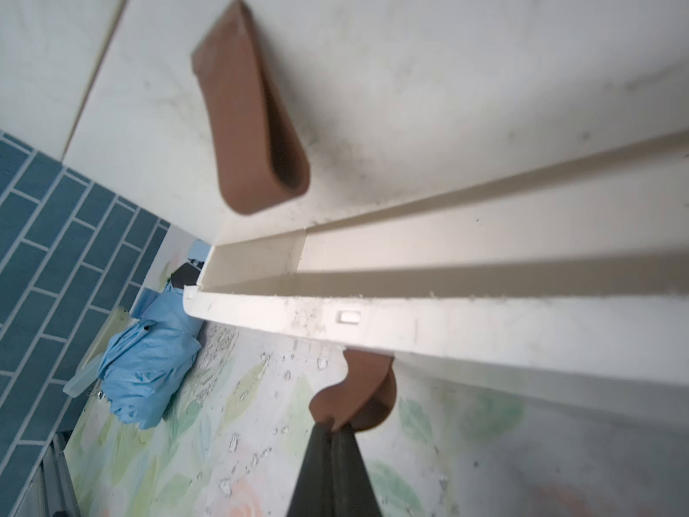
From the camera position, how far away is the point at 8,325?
42.5cm

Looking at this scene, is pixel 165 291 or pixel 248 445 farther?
pixel 165 291

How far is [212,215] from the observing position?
13.9 cm

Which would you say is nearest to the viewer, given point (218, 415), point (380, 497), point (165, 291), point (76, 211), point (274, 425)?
point (380, 497)

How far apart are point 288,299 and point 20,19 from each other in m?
0.095

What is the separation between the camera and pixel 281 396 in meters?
0.197

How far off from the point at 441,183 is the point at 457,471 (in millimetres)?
111

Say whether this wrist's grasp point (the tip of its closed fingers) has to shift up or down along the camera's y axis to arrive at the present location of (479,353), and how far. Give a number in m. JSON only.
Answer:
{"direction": "up", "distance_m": 0.035}

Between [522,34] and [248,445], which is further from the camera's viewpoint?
[248,445]

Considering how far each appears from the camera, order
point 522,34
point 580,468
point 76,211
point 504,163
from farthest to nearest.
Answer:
1. point 76,211
2. point 580,468
3. point 504,163
4. point 522,34

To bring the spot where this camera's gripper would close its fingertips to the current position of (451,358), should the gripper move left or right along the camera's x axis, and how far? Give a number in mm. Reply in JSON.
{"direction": "right", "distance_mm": 30}

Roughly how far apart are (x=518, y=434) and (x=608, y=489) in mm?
26

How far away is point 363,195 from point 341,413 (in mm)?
64

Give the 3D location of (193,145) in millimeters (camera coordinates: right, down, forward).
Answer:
(-50, -35, 94)

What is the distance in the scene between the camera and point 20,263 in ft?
1.439

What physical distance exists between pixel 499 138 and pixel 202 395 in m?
0.285

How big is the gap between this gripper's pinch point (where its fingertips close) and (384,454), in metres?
0.064

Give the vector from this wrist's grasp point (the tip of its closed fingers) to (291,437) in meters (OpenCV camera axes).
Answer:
(-0.028, 0.052, 0.085)

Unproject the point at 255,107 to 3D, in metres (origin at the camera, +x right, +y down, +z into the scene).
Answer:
(-0.018, -0.027, 0.056)

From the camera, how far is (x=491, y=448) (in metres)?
0.118

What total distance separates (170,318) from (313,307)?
24.7 cm

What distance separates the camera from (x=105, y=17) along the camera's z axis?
6.1cm

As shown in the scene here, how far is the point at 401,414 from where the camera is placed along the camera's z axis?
14.4 centimetres

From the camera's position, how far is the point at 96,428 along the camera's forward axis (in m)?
0.369

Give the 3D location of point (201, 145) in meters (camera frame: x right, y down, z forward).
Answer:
(-0.047, -0.034, 0.093)

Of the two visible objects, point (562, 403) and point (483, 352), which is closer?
point (483, 352)

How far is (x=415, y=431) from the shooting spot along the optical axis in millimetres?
137
